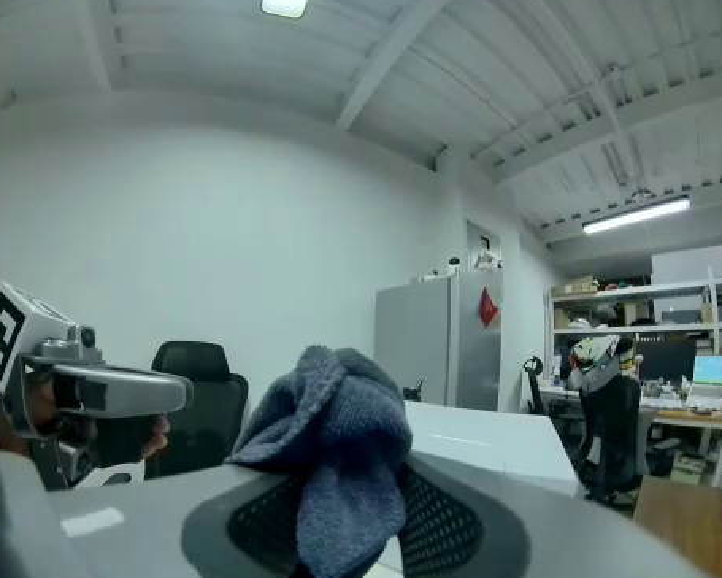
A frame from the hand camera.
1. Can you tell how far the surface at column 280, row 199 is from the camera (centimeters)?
Approximately 137.4 cm.
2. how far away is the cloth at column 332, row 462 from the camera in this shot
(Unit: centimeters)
Approximately 7.3 cm.
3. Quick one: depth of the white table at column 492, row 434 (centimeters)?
Approximately 35.8 cm.
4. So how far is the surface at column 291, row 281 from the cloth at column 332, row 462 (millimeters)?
Approximately 1300 mm.
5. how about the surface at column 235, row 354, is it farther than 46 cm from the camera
Yep.
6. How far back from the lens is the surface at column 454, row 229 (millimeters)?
Approximately 1807 mm.
